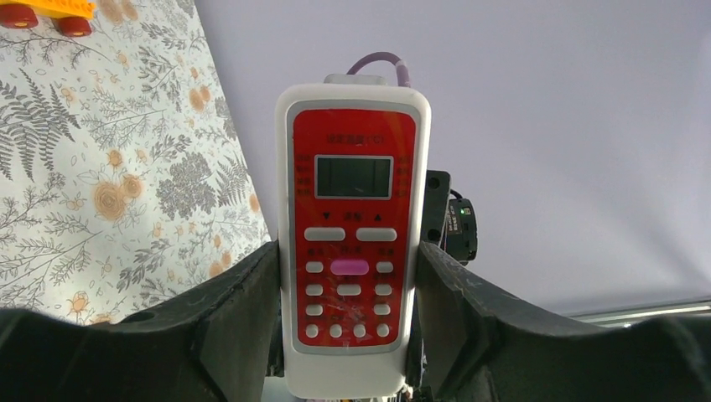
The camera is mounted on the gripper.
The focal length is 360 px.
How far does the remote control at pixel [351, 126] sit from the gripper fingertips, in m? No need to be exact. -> 0.05m away.
